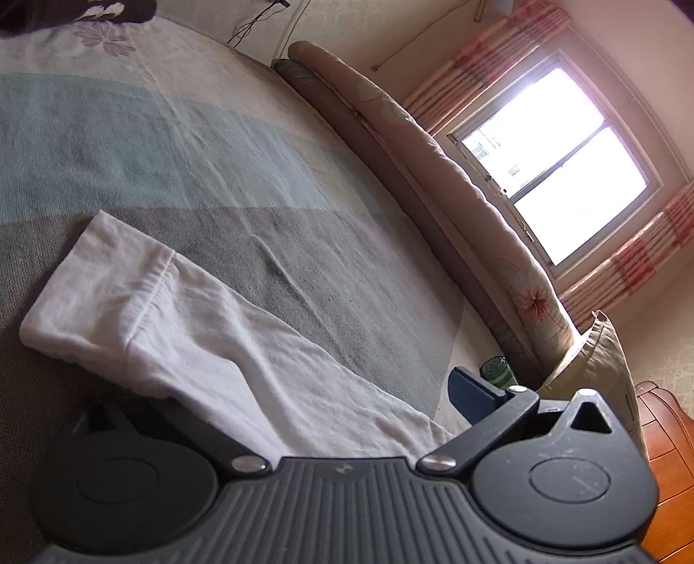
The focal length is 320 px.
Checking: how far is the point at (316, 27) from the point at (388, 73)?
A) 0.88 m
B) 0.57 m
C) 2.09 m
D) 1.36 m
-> A
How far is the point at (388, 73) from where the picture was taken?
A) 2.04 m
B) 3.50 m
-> A
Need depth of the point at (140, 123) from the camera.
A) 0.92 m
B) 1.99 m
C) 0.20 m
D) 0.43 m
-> C
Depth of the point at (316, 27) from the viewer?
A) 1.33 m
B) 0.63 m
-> A
